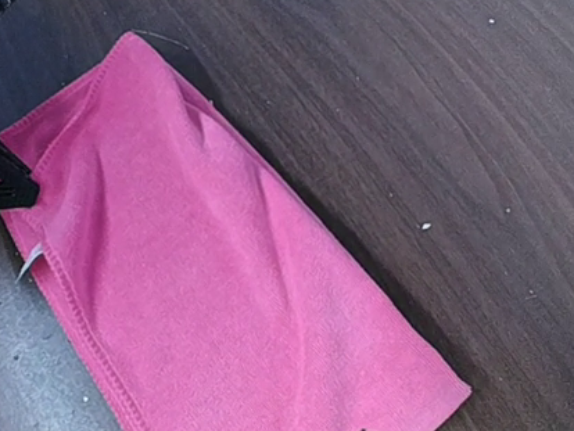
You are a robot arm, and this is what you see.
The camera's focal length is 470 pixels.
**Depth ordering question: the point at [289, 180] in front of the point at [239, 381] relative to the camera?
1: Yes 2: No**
2: No

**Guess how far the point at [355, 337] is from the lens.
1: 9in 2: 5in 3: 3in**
1: 9in

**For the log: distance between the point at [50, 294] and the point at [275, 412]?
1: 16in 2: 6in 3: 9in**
2: 6in

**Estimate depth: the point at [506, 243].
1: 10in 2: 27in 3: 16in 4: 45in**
1: 10in

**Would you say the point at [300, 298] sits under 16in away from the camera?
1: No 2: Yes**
2: Yes

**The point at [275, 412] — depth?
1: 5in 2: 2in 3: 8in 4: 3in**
3: 8in

